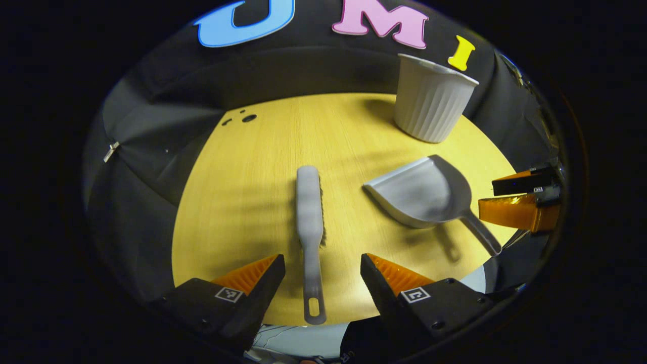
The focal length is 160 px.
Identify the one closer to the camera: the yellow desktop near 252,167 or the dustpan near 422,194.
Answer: the dustpan
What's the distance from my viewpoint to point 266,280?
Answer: It's 9.5 cm away.
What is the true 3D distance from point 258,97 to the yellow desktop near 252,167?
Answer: I get 38.9 cm.
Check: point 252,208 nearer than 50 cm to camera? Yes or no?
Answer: Yes
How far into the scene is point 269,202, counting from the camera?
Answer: Close to 29.1 cm.
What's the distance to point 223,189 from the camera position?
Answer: 31.4 cm, roughly.
